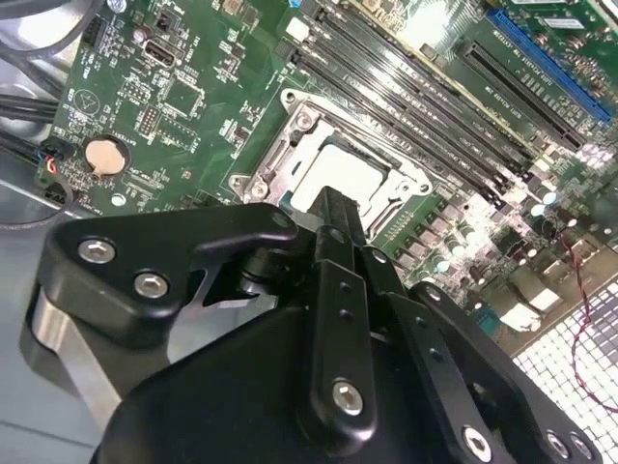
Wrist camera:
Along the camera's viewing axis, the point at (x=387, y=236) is 9.7 inches out.
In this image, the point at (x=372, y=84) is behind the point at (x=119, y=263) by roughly 4.9 inches.
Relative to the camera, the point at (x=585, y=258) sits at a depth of 9.6 inches.
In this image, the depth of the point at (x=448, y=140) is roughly 8.4 inches.
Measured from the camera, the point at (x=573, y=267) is 9.7 inches away.
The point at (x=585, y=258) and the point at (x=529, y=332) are 2.3 inches apart.
